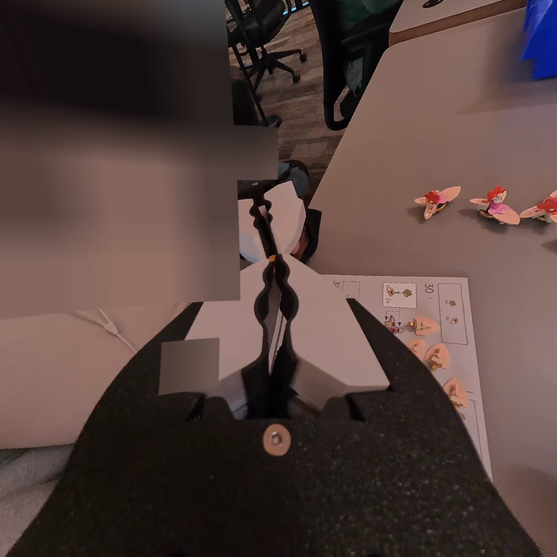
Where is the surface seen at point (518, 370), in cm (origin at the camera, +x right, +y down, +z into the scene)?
(17.5, 6.7, 17.0)

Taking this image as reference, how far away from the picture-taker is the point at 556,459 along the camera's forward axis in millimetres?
145

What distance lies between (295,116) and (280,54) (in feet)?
3.470

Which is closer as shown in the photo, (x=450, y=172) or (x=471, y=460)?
(x=471, y=460)

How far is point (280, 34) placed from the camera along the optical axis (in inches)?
115.21

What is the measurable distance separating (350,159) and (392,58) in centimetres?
25.6

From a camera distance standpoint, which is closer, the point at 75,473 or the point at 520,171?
the point at 75,473

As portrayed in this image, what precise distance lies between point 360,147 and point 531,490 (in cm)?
38.3

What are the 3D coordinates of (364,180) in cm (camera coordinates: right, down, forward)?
(11.5, -13.1, 31.3)

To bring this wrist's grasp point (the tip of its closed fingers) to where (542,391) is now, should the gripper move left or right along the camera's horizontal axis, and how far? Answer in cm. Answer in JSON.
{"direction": "right", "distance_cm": 18.3}

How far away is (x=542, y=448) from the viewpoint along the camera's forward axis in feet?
0.489

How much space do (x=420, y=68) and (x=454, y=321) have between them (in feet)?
1.391

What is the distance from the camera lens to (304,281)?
0.342ft

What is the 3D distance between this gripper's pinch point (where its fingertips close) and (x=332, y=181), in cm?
24.5

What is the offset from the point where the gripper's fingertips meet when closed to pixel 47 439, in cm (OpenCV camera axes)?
(-18.2, 13.8, 4.2)

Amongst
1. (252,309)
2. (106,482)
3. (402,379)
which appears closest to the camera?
(106,482)

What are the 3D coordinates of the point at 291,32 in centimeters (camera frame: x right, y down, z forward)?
(15.2, -296.4, 282.0)

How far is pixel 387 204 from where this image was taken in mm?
281

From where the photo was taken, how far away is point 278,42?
2811mm

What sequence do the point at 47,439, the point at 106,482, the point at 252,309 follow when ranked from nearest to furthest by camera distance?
the point at 106,482
the point at 252,309
the point at 47,439

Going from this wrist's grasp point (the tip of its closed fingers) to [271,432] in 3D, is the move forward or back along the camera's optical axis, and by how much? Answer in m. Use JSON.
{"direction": "back", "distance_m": 0.092}

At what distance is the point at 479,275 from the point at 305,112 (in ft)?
6.825

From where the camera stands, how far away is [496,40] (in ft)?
1.112

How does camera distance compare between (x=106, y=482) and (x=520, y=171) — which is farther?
(x=520, y=171)

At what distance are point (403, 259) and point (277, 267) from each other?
0.586 feet

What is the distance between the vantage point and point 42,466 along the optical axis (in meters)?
0.200

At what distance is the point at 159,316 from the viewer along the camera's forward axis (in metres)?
0.231
